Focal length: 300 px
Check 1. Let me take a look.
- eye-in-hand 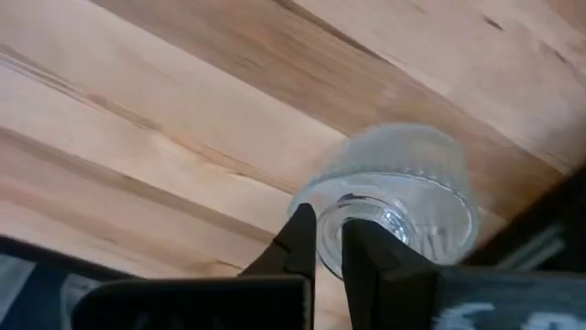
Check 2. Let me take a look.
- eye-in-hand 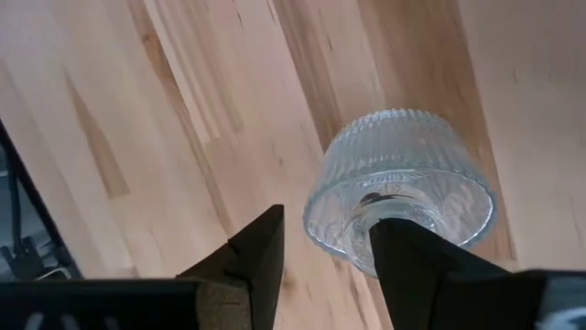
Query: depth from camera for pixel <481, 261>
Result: 2.5 in.
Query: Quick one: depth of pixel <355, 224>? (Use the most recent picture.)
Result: 4.0 in.
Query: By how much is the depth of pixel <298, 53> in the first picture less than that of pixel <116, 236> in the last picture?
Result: 6.0 in.
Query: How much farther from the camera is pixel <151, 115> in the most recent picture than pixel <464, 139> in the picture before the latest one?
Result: 2.7 in.
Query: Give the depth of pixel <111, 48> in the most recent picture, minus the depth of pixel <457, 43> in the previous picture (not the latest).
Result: 3.5 in.
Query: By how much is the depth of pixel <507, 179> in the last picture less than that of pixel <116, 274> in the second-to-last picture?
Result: 1.6 in.
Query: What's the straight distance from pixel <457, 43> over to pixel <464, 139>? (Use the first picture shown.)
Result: 2.0 in.
